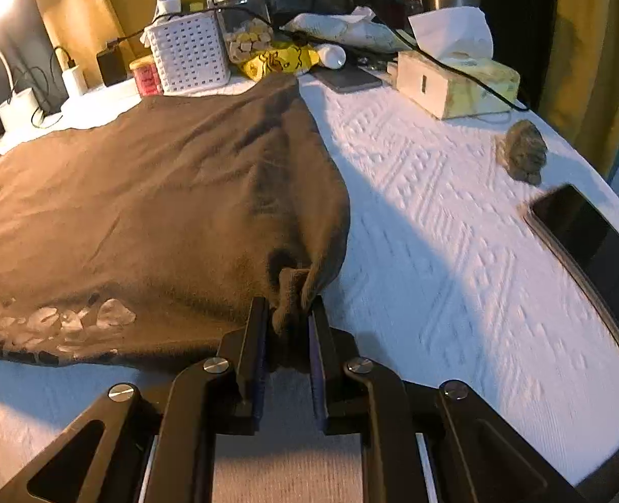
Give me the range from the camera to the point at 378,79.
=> I'd say 33.1 centimeters.
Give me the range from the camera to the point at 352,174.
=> I'd say 22.4 centimeters.
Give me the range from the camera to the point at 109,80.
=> I'd say 38.4 centimeters.
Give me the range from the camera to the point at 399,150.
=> I'd say 23.9 centimeters.
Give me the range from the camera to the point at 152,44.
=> I'd say 30.6 centimeters.
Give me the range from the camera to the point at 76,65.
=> I'd say 36.8 centimeters.
